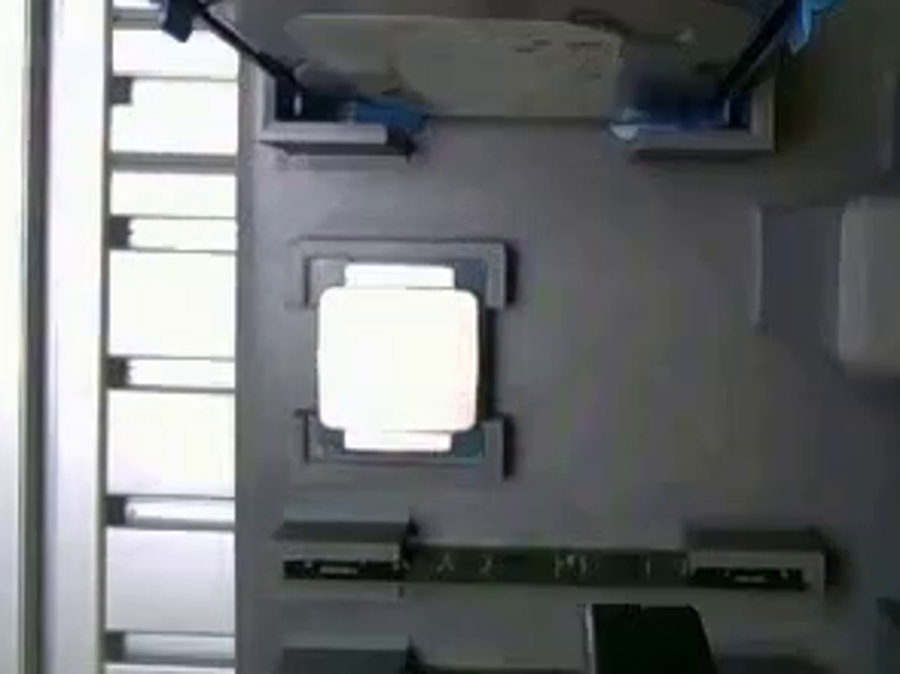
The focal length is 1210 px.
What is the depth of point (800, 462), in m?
0.328
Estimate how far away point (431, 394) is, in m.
0.316
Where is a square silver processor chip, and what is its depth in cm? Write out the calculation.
Pixel: (401, 364)
Endpoints: (399, 285), (399, 452)
Apparent size = 452 − 285 = 167 px
Real size ≈ 4.5 cm
Depth = focal length × real size / apparent size = 1210 × 4.5 / 167 = 32.6 cm
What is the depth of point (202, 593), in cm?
34.3
